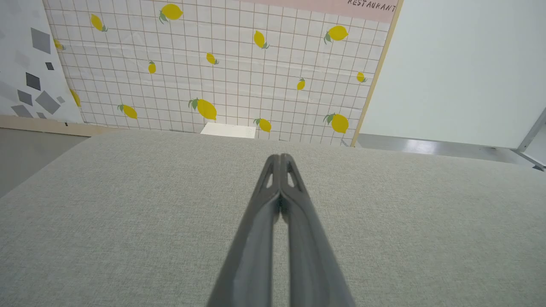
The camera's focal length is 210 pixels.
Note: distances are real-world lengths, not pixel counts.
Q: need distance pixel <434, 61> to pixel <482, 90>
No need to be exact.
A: 34 centimeters
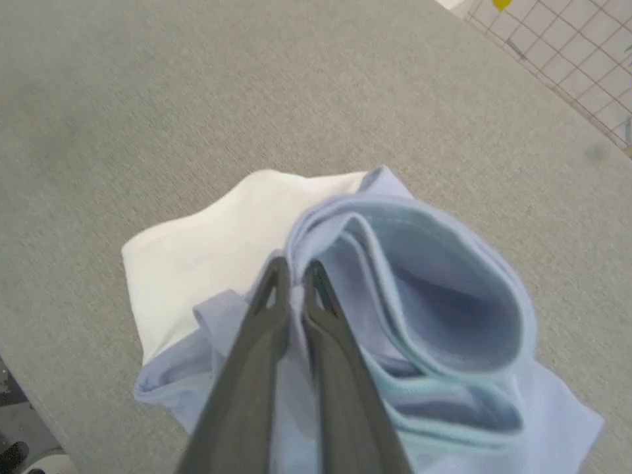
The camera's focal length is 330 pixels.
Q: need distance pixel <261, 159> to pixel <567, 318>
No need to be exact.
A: 24 centimeters
